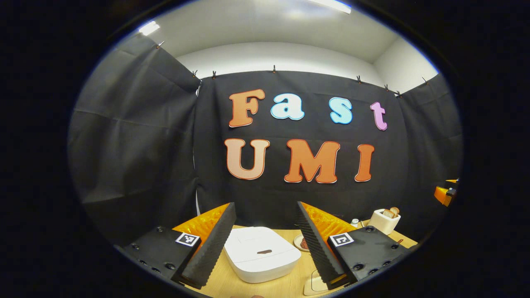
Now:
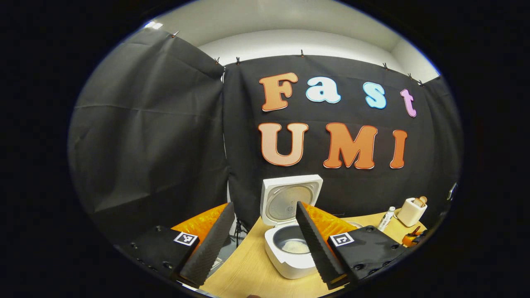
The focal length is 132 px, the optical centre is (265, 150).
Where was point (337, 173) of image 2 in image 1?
[298, 187]
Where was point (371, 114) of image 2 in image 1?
[335, 130]
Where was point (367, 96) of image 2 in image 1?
[332, 111]
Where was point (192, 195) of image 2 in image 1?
[161, 202]
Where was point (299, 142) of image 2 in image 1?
[261, 158]
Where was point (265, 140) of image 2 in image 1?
[230, 155]
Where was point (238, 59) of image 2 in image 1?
[214, 73]
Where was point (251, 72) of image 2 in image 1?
[223, 87]
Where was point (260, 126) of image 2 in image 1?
[226, 141]
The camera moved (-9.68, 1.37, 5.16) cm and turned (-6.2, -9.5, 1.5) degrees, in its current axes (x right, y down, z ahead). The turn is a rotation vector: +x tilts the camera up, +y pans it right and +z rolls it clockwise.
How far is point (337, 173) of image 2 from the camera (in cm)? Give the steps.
Match in image 1: (298, 187)
Lens distortion: too large to triangulate
Depth by eye ≈ 70.2 cm
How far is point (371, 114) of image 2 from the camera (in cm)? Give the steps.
Match in image 1: (335, 130)
Lens distortion: too large to triangulate
Depth by eye ≈ 61.0 cm
